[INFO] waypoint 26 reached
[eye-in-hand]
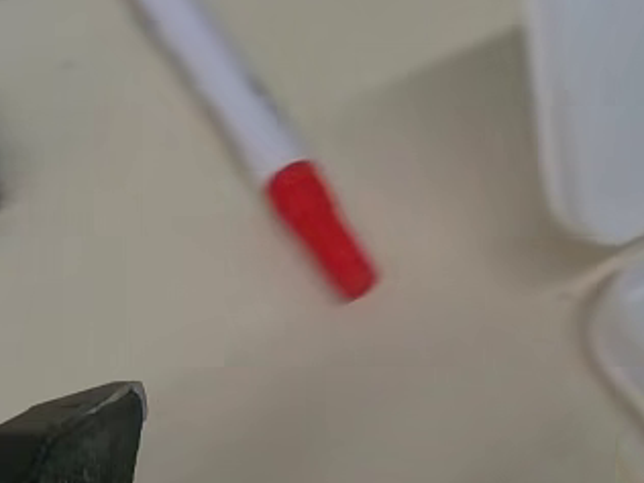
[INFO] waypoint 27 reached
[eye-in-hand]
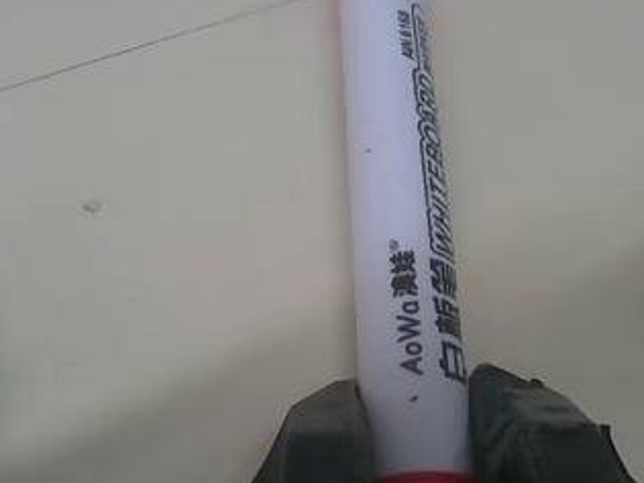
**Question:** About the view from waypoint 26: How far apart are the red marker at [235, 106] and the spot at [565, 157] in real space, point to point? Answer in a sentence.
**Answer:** Between the red marker at [235, 106] and the spot at [565, 157], the distance is 0.087 m.

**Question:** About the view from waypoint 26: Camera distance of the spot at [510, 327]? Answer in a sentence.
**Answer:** The z-distance from the camera to the spot at [510, 327] is 0.185 m.

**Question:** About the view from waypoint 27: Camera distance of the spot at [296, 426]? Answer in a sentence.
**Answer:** The spot at [296, 426] is at a depth of 0.081 m.

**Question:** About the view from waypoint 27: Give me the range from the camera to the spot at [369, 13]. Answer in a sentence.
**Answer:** The spot at [369, 13] sits 0.124 m from the camera.

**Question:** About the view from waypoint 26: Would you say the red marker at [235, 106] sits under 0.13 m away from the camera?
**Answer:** no

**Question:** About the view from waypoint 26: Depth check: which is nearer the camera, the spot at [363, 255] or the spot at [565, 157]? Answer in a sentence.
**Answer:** In the comparison between the spot at [363, 255] and the spot at [565, 157], the closer to the camera is the spot at [565, 157].

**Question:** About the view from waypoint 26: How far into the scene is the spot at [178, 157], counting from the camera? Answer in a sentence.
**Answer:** The depth of the spot at [178, 157] is 0.211 m.

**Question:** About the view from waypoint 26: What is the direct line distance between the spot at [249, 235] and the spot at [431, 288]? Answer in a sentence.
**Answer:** The vector from the spot at [249, 235] to the spot at [431, 288] has a length of 0.046 m.

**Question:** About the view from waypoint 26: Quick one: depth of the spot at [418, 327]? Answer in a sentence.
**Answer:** The spot at [418, 327] sits 0.183 m from the camera.

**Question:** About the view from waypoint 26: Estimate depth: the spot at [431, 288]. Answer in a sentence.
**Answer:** The spot at [431, 288] has a depth from the camera of 0.190 m.

